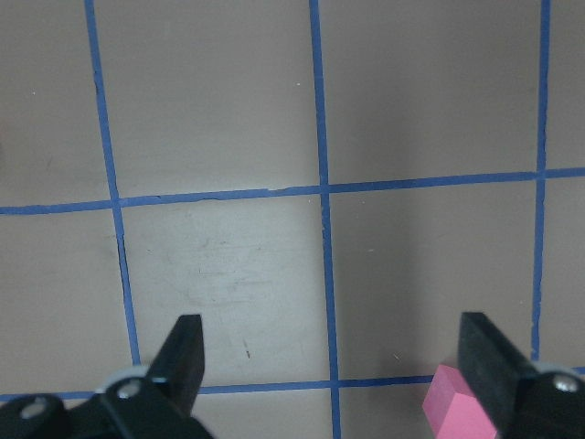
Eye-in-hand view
Determine whether the pink cube located at (457, 402) is positioned to the right of the gripper in the frame. Return JSON.
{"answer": true}
